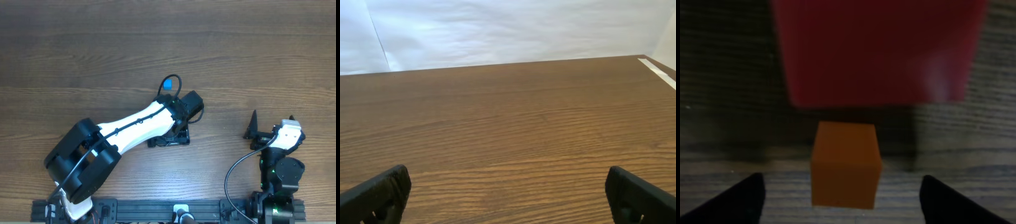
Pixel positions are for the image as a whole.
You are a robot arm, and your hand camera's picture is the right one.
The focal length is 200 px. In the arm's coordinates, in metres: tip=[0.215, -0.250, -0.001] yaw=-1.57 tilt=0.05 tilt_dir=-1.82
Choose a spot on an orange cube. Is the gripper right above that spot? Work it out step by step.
Orange cube: at (845, 165)
Where the gripper would land: (840, 167)
Gap right in the image ≈ 0.003 m
Gap up in the image ≈ 0.027 m
Image right, in the arm's axes = (cos(yaw), sin(yaw)) = (cos(-1.57), sin(-1.57)) = (0.001, -1.000)
Image up, in the arm's axes = (-sin(yaw), cos(yaw)) = (1.000, 0.001)
Move = gap right × image right + gap up × image up = 0.003 × (0.001, -1.000) + 0.027 × (1.000, 0.001) = (0.027, -0.003) m
New position = tip + move = (0.215, -0.250) + (0.027, -0.003) = (0.242, -0.253) m
Distance to move = √(0.027² + (-0.003)²) = 0.027 m
Lined up (within 0.02 m)? 0.027 ≥ 0.02, so no
